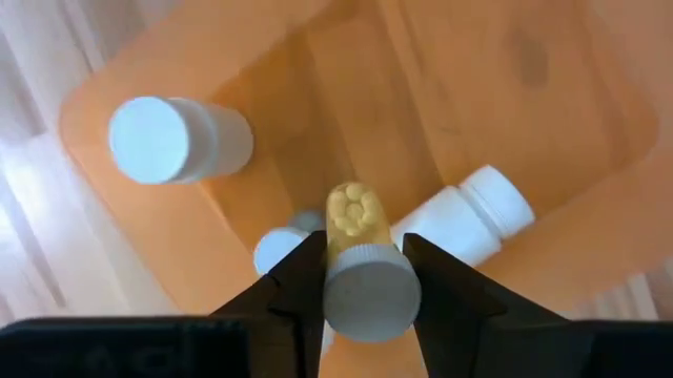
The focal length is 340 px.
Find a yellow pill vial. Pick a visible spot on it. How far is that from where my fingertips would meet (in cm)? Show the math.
Where the fingertips would meet: pixel (370, 251), depth: about 11.0 cm
Yellow pill vial: pixel (372, 285), depth: about 8.2 cm
Forward = object depth - fingertip depth = 8.2 - 11.0 = -2.8 cm
Right of the fingertips: about -0.2 cm
Down from the fingertips: about 0.3 cm
Distance = sqrt(forward^2 + right^2 + down^2) = sqrt((-2.8)^2 + (-0.2)^2 + 0.3^2) = 2.8 cm
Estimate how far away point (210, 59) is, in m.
0.202
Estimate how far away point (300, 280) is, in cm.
7.2
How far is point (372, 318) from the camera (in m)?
0.085
